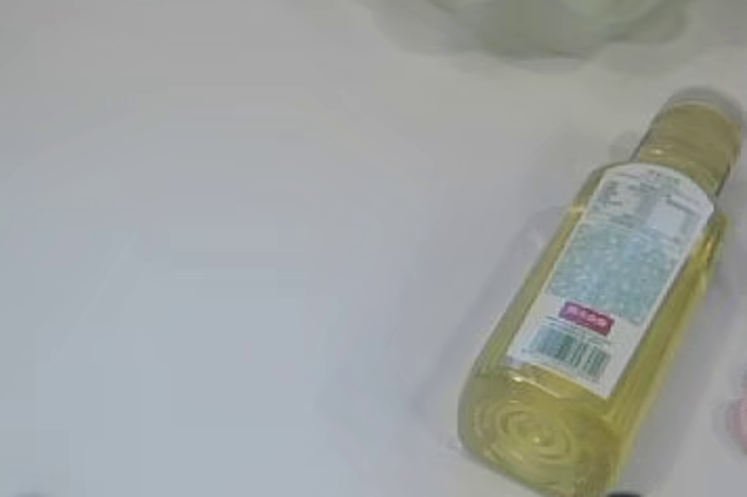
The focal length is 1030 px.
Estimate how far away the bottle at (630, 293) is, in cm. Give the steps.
Actual size ≈ 5.7 cm
Edge pixels: (545, 250), (686, 321)
Size in pixels = √((686 - 545)² + (321 - 250)²) = 158 px
Distance from the camera = focal length × actual size / size in pixels = 1030 × 5.7 / 158 = 37.2 cm
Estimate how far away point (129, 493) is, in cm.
39.4
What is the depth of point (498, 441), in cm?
38.0
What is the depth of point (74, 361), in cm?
43.2
